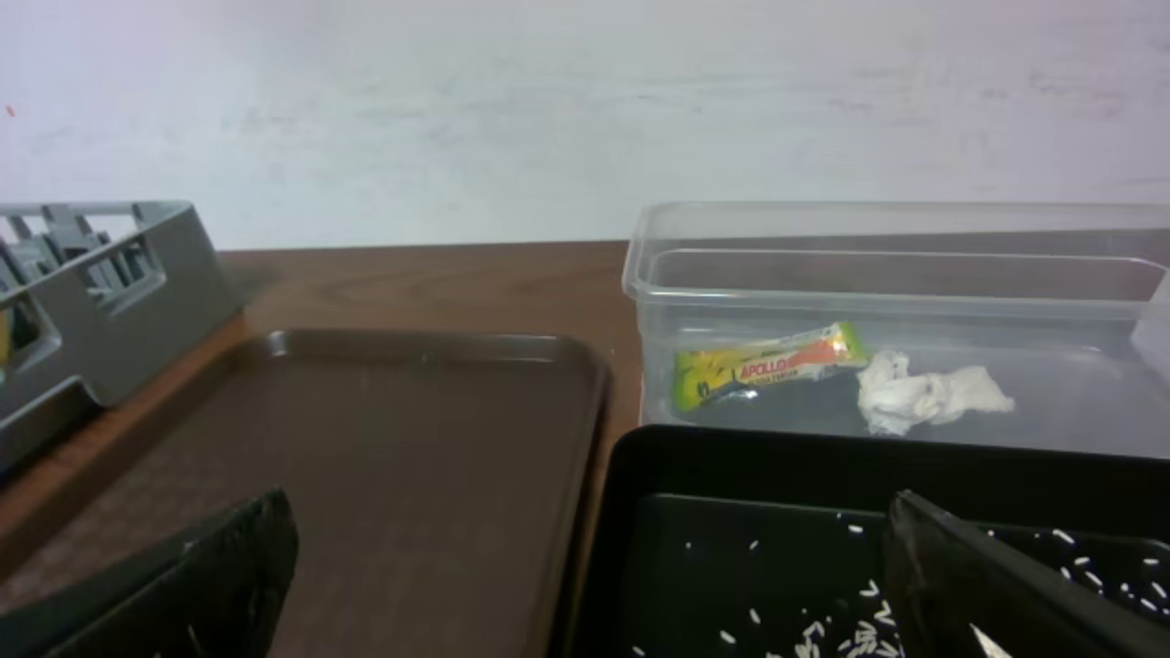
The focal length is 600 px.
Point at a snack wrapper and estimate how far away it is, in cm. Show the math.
Position in the image: (807, 355)
Edges: (673, 384), (858, 340)
Apparent size = √((858 - 673)² + (384 - 340)²) = 190 px
Actual size ≈ 11.2 cm
Distance = focal length · actual size / apparent size = 600 · 11.2 / 190 = 35.4 cm
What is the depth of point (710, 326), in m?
0.307
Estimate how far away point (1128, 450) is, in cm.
30.9
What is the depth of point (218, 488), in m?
0.345
